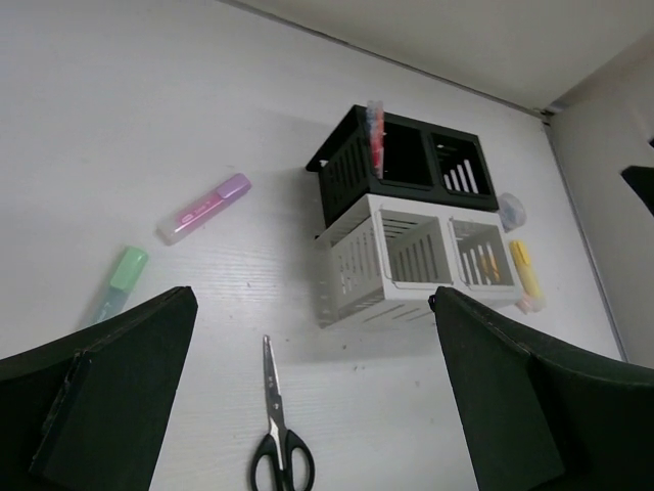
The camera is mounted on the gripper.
Query: lateral offset of the green highlighter seen at (126,275) from the gripper fingers? Round it.
Result: left 7 in
Query: Is 20 in more than the distance from the fingertips to the white container seen at (395,250)?
Result: yes
Query: How far sideways must you move the gripper to be aligned with the pink highlighter seen at (178,225)? Round it.
Result: left 6 in
Query: The pink highlighter seen at (178,225): still ahead of the fingertips after they advance 20 in in the direction they face?
Result: no
Query: How far in front of the tool tip does the green highlighter seen at (126,275) sit along the approach axis, ignoring sideways offset? Round it.
Result: 5 in
